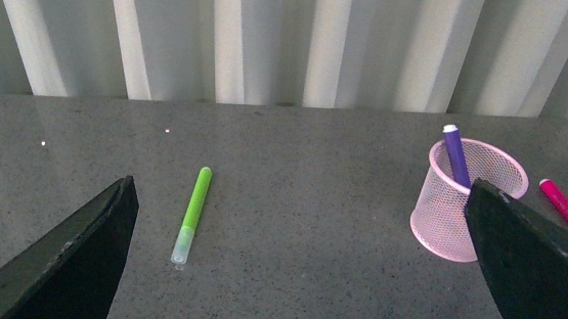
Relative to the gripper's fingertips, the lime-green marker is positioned 0.09 meters to the left, 0.25 meters down and 0.21 meters forward.
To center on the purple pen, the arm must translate right.
